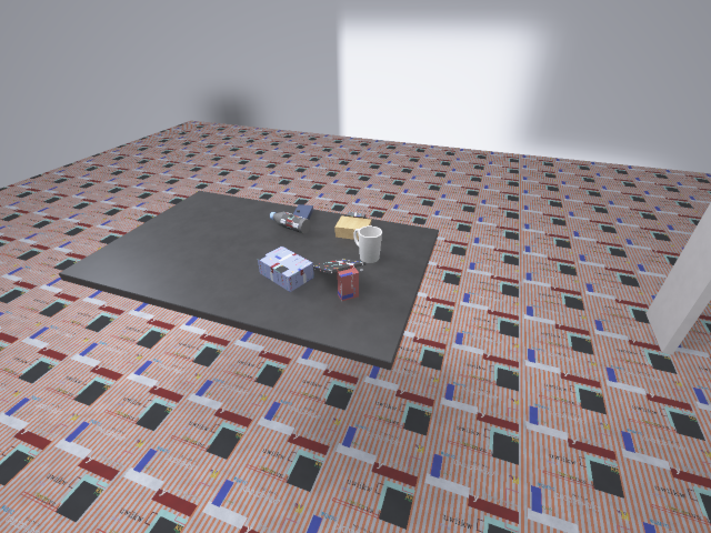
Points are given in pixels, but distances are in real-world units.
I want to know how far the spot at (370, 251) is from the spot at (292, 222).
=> approximately 34.4 cm
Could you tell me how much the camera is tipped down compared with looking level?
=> approximately 35 deg
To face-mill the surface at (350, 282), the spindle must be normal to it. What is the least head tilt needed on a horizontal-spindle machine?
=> approximately 0 deg
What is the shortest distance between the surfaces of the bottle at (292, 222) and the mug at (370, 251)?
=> approximately 20.7 cm
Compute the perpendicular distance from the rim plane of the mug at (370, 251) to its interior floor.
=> approximately 9.7 cm
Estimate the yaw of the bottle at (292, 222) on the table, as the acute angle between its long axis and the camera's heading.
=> approximately 58 deg
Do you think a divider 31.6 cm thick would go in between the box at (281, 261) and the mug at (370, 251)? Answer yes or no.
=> no
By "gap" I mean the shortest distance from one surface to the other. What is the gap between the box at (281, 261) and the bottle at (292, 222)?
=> approximately 16.4 cm
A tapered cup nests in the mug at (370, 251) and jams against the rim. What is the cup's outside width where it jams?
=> approximately 6.9 cm
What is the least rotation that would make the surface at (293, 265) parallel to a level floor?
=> approximately 1 deg
